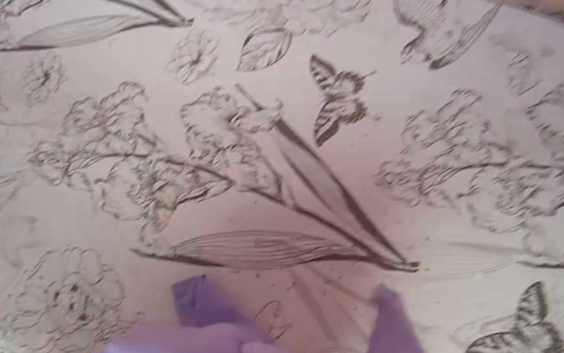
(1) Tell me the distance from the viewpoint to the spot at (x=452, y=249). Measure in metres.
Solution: 0.411 metres
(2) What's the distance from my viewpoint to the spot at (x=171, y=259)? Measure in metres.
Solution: 0.415 metres
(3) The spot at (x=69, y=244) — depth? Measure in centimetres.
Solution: 42.3 centimetres
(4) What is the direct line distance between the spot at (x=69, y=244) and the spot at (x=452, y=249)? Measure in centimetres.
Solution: 37.1 centimetres
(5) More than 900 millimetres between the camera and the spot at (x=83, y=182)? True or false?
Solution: false
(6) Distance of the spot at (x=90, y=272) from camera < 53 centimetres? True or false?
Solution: true
